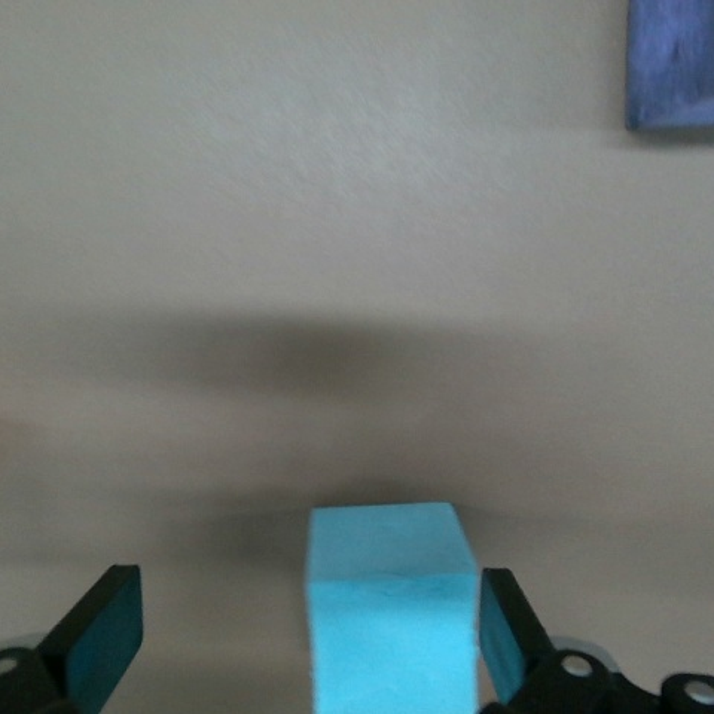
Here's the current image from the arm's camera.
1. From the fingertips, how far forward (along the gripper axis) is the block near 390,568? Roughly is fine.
2 inches
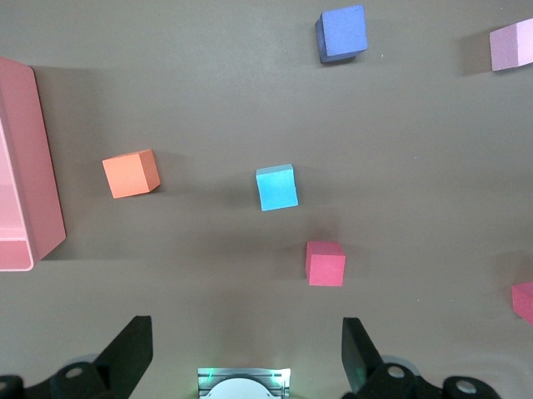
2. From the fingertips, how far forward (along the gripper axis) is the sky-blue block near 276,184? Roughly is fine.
14 inches
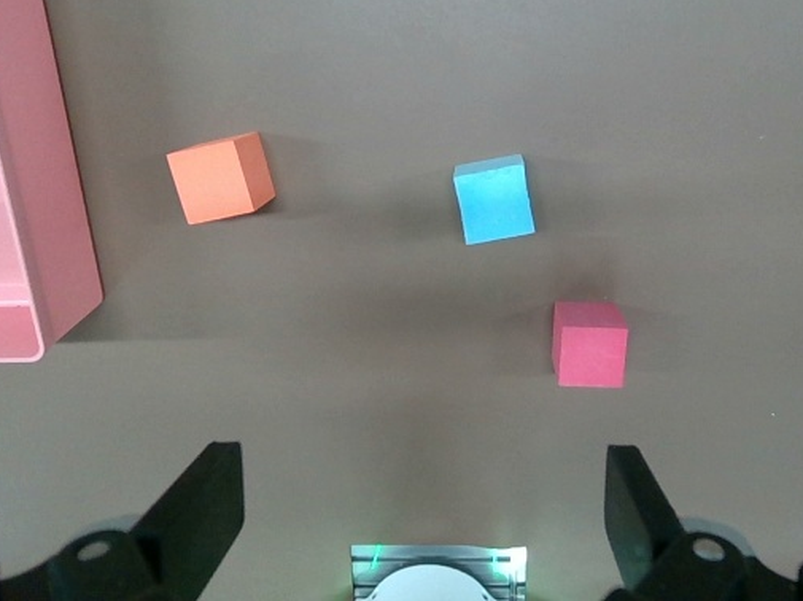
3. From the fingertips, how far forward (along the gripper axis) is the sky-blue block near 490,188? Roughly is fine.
14 inches
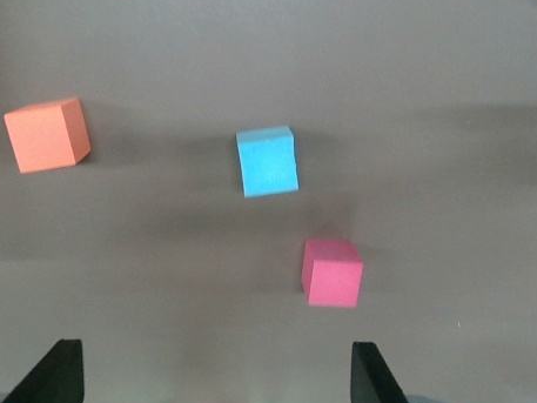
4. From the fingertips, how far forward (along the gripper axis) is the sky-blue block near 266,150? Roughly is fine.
13 inches
